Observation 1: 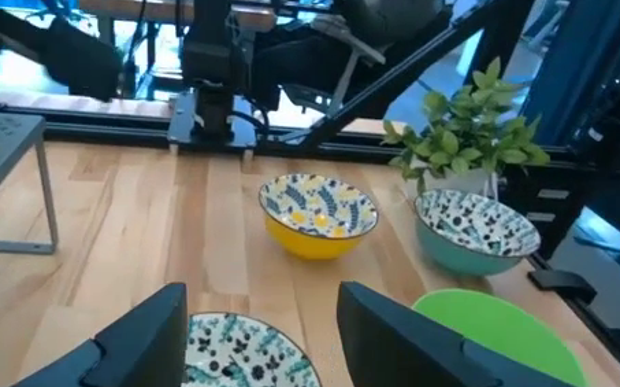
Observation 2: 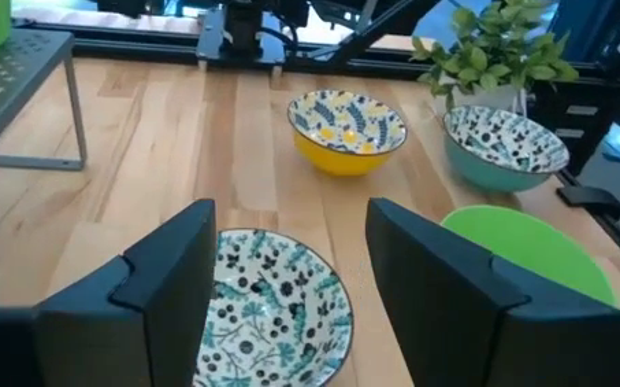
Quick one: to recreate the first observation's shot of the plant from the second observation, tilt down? no
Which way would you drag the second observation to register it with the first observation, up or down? down
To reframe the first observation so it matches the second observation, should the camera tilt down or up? down
